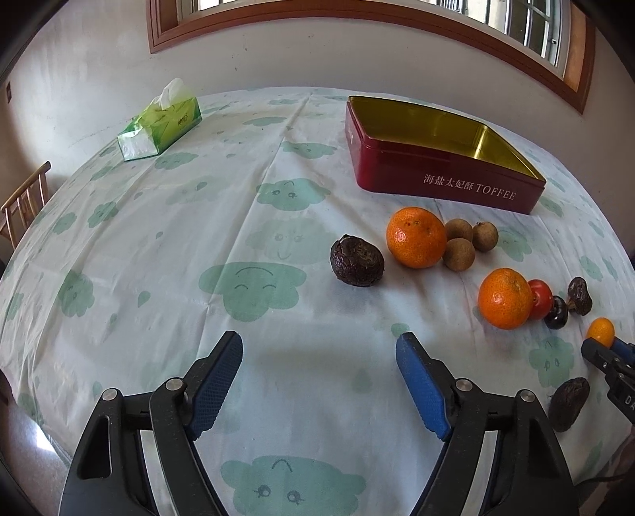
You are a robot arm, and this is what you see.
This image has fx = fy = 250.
nearer to lens (point column 160, row 431 / point column 397, row 441) ... point column 160, row 431
nearer to lens (point column 142, row 148 / point column 349, row 320) ... point column 349, row 320
nearer to lens (point column 136, row 317 / point column 226, row 406) ... point column 226, row 406
line length point column 136, row 317 to point column 206, row 161 ... 202 mm
